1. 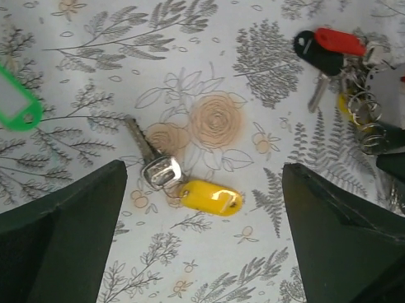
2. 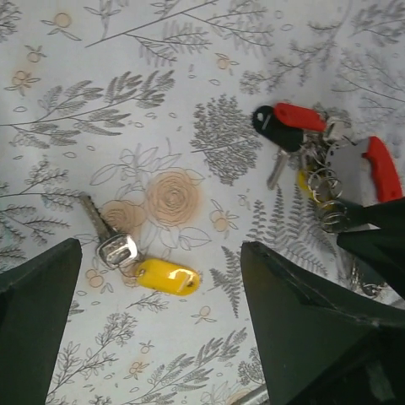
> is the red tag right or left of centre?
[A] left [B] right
[B] right
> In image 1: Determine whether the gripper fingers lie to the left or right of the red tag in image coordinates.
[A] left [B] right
[A] left
